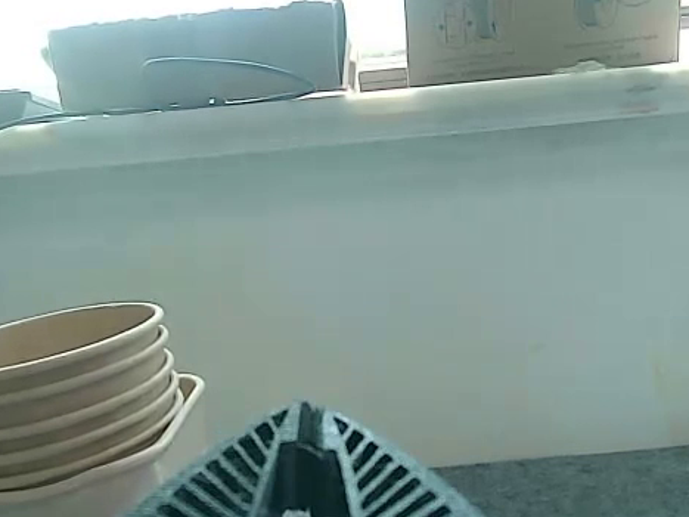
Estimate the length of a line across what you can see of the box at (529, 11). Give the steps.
Physical span ≈ 18.6 cm
Opposite edges: (406, 11), (677, 11)
Span in pixels = 677 − 406 = 271 px
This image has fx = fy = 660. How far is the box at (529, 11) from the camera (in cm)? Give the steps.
Depth = focal length × physical span ÷ span in pixels = 660 × 18.6 ÷ 271 = 45.3 cm
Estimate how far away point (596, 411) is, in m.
0.50
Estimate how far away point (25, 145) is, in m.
0.43
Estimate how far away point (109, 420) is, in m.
0.19
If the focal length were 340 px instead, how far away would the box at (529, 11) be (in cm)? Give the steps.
Depth = focal length × physical span ÷ span in pixels = 340 × 18.6 ÷ 271 = 23.3 cm
